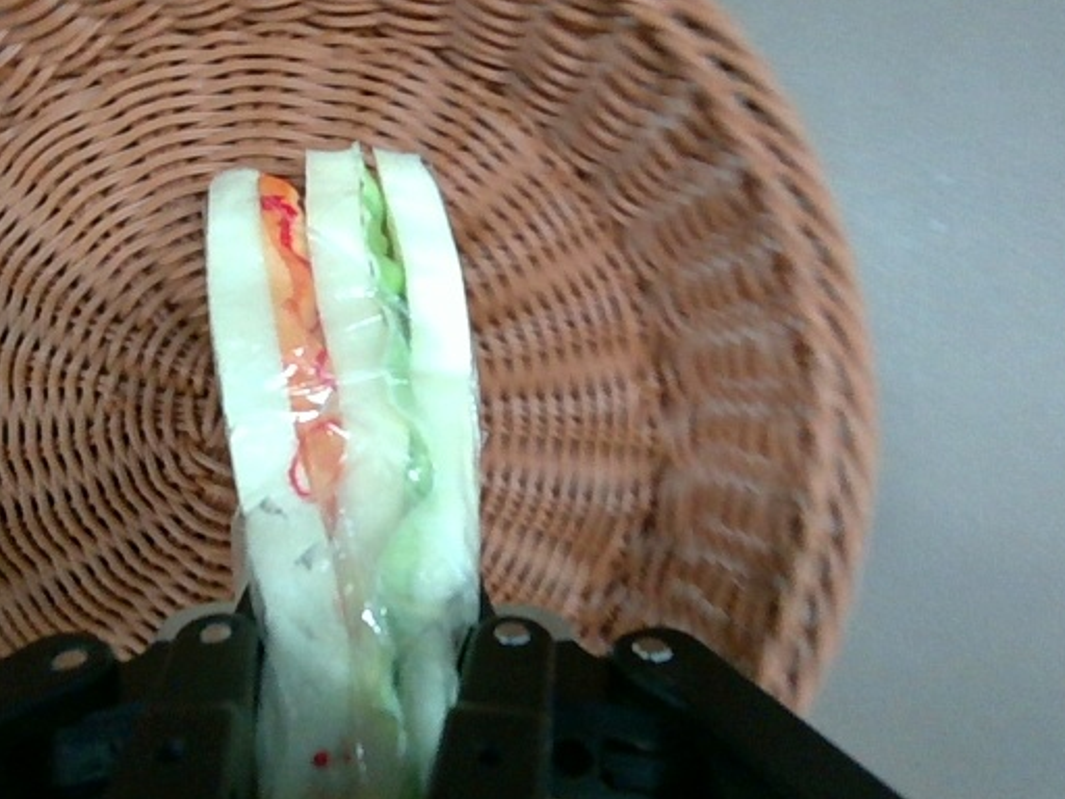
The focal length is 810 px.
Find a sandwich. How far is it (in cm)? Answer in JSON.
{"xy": [344, 408], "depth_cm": 14.2}
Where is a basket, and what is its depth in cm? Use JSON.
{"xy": [15, 327], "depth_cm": 22.0}
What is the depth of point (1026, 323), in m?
0.244
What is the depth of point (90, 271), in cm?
21.9
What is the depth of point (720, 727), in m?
0.096
